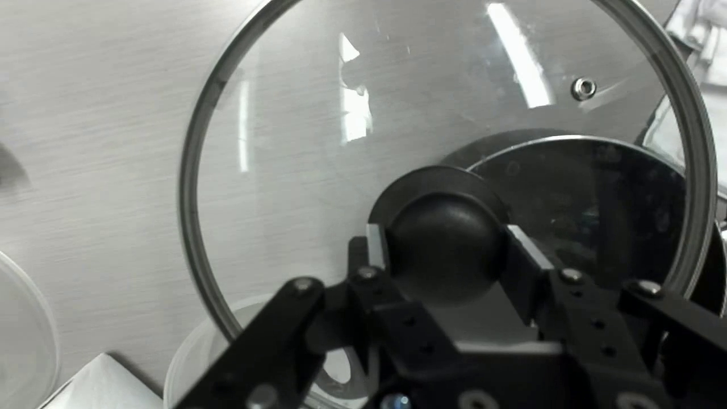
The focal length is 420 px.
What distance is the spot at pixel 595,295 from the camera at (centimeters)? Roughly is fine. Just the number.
12
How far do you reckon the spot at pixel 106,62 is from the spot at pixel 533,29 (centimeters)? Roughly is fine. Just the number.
38
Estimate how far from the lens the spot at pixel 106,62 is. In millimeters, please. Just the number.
379
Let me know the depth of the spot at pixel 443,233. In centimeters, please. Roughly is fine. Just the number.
15
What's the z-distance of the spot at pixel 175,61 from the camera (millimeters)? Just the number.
377
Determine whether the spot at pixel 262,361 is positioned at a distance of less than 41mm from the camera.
No
